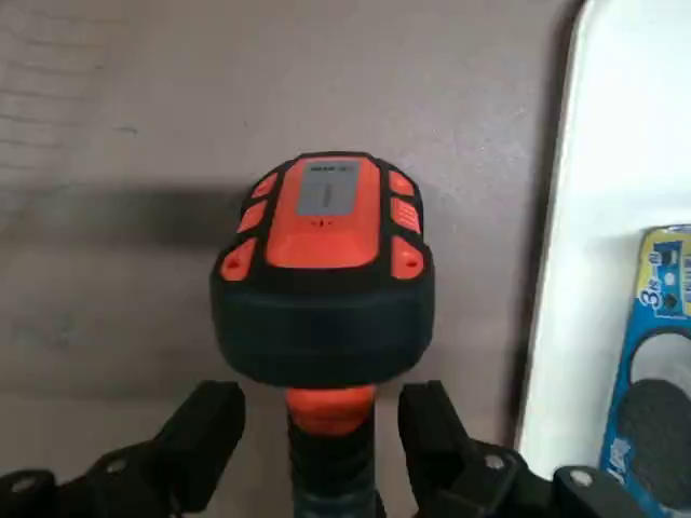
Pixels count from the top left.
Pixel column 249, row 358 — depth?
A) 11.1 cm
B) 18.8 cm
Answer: A
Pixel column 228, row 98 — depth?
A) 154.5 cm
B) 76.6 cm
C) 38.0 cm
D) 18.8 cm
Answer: D
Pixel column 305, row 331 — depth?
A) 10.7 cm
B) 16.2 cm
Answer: A
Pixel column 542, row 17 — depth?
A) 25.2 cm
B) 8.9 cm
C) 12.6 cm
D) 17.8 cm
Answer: D
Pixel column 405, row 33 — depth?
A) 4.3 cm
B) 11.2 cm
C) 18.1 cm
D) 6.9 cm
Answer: C
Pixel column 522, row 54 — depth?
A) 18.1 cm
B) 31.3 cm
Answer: A
